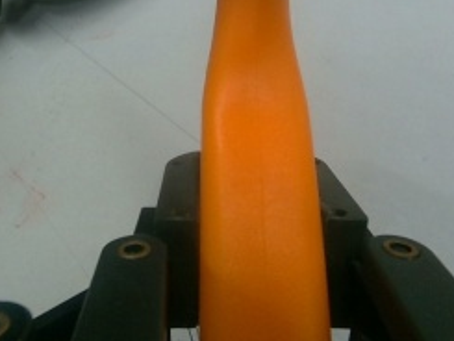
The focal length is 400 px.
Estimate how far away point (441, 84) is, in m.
0.203
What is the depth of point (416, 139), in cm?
19.2
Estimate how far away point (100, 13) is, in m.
0.327
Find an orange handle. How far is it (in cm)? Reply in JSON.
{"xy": [264, 284], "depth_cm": 6.9}
